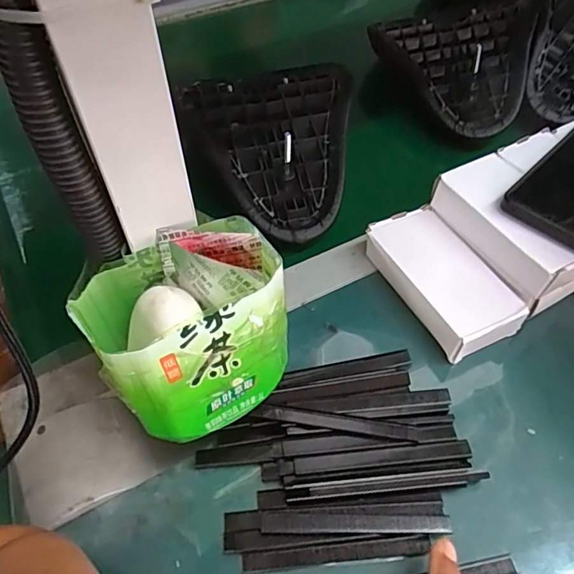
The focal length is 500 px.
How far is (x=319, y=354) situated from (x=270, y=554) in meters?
0.138

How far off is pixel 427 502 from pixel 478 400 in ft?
0.268

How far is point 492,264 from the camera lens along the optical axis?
39.7 centimetres

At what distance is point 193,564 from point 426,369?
0.655 feet

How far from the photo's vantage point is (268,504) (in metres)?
0.305

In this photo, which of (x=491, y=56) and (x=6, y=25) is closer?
(x=6, y=25)

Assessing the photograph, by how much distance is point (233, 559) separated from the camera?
29.2 cm

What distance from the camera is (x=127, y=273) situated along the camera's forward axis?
0.284 metres

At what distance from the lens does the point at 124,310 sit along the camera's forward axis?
0.300 metres

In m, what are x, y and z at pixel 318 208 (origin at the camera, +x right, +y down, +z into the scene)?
(0.028, -0.070, 0.447)

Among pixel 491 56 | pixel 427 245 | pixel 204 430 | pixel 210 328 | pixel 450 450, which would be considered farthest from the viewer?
pixel 491 56

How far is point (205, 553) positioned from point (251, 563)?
0.029m

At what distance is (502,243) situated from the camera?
1.272ft

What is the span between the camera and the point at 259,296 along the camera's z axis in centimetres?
24.9

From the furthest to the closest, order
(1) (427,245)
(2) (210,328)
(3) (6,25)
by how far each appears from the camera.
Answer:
1. (1) (427,245)
2. (2) (210,328)
3. (3) (6,25)

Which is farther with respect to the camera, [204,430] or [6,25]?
[204,430]

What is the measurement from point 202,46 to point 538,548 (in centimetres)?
85.9

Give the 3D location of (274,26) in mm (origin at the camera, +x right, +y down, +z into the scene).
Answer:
(-23, -464, 885)

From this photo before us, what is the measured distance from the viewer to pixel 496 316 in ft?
1.186

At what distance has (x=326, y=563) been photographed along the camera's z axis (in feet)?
0.950

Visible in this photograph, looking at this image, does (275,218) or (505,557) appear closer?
(505,557)

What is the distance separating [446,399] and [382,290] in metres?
0.110

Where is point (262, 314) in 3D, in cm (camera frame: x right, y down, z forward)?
(-1.3, 1.4, 25.7)
